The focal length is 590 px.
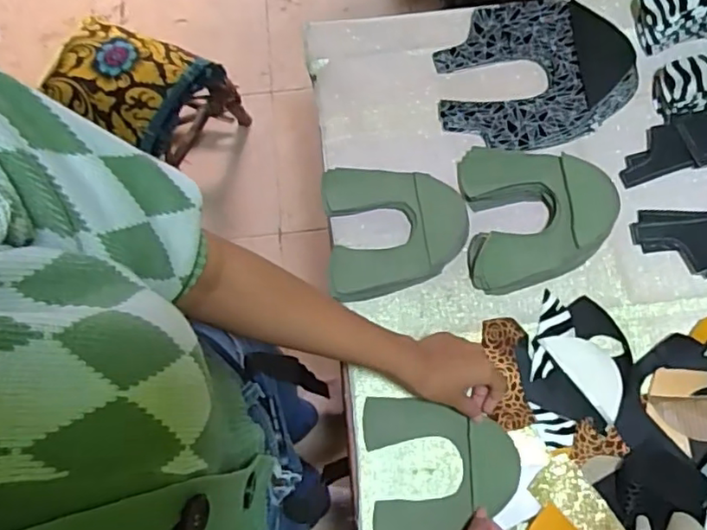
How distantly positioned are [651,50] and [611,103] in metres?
0.114

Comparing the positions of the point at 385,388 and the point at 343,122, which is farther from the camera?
the point at 343,122

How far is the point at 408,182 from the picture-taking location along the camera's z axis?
70.2 cm

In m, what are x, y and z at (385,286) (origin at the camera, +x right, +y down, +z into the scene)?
(0.037, 0.024, 0.669)

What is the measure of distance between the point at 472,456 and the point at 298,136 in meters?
1.065

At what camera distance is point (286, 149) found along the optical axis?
1516 mm

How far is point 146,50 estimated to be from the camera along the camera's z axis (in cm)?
121.6

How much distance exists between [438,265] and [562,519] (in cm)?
29.0

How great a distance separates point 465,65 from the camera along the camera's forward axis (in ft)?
2.462

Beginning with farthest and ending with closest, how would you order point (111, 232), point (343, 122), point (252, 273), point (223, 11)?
point (223, 11)
point (343, 122)
point (252, 273)
point (111, 232)

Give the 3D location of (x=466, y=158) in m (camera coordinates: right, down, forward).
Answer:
(0.136, -0.127, 0.694)

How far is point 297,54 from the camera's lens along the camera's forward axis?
5.254ft

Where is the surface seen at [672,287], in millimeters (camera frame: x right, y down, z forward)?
(373, 26, 657)

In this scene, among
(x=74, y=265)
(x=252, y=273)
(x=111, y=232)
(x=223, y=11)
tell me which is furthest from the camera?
(x=223, y=11)

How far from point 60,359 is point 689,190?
684 mm

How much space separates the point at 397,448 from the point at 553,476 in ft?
0.546

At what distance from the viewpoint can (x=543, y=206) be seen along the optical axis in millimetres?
697

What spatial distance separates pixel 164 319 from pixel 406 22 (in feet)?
1.980

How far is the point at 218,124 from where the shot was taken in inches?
61.11

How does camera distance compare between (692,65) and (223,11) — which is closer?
(692,65)

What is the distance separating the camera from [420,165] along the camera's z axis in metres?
0.716

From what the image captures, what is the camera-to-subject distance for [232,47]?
163.3 cm

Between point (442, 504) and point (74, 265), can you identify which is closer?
point (74, 265)
